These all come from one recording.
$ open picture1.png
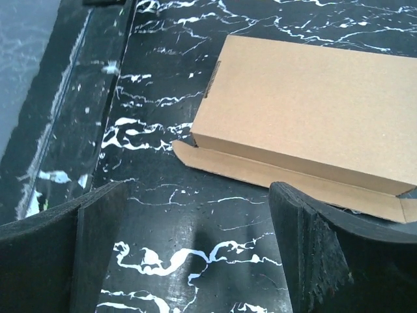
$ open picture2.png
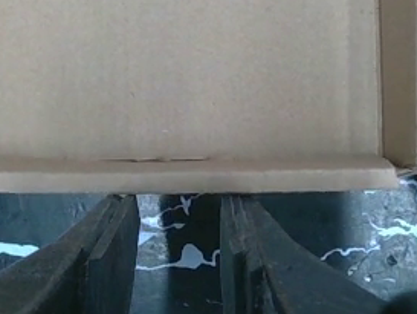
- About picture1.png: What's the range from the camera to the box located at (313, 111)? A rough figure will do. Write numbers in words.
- nine inches
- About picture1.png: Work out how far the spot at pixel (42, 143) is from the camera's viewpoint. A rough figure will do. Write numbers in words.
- twelve inches
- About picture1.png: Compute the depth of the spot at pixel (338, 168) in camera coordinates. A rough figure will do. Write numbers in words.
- nine inches
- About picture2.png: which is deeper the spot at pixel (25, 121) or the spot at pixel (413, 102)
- the spot at pixel (25, 121)
